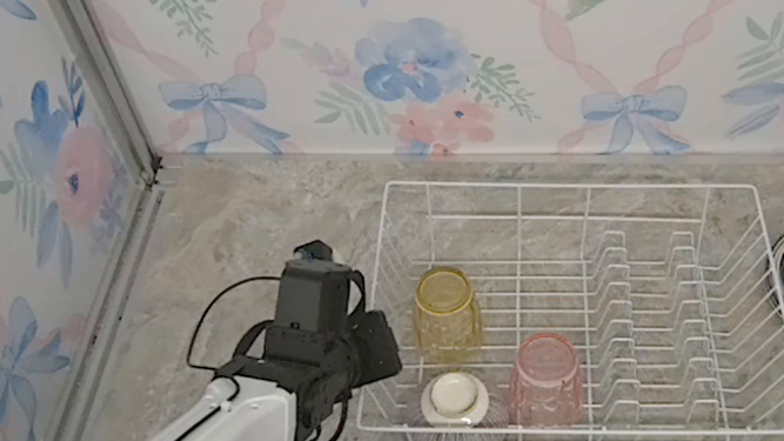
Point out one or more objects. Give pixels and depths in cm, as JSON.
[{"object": "yellow ribbed glass cup", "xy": [448, 325], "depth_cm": 94.6}, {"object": "pink ribbed glass cup", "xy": [548, 383], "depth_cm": 87.6}, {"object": "small white ceramic bowl", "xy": [449, 398], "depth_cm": 90.9}, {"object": "white wire dish rack", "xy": [554, 319], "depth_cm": 106.3}]
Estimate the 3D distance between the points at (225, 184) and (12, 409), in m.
0.398
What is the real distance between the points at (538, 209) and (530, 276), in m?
0.121
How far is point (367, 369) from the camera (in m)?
0.846
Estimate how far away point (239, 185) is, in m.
1.209
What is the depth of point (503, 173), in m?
1.217
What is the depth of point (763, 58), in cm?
114.1
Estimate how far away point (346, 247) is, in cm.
113.3
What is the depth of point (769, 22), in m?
1.100
